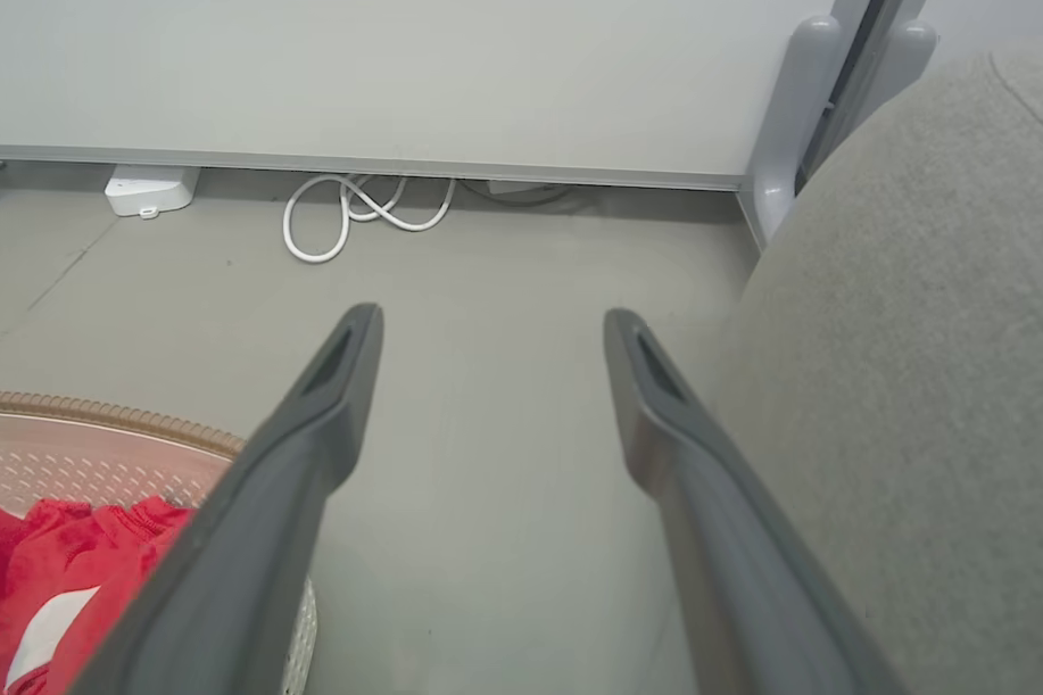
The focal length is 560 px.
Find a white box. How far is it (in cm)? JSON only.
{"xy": [149, 190], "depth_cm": 67.3}
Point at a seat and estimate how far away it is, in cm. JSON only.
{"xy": [1002, 345], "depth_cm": 14.6}
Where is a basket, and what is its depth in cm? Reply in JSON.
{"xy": [36, 414], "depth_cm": 31.3}
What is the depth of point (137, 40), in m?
0.543
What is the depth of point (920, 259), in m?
0.183
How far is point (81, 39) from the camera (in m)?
0.548
